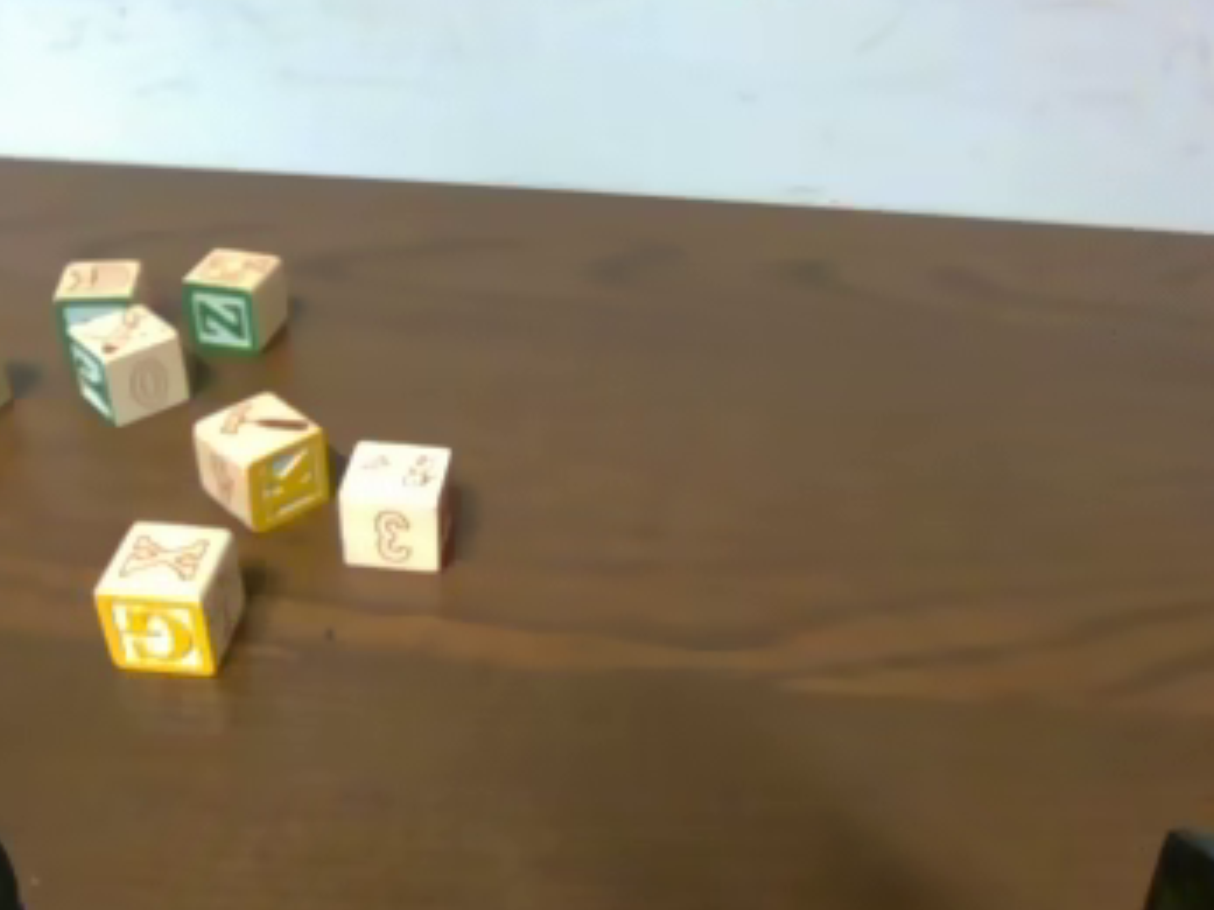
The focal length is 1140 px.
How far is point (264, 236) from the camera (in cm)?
53.6
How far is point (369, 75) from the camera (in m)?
0.561
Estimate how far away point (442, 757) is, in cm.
30.2
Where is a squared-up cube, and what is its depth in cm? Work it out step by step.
Pixel: (173, 596)
Edge pixels: (96, 598), (243, 598)
Span in the image = 243 - 96 = 147 px
Actual span ≈ 4.0 cm
Depth = focal length · actual span / span in the image = 1140 · 4.0 / 147 = 31.0 cm
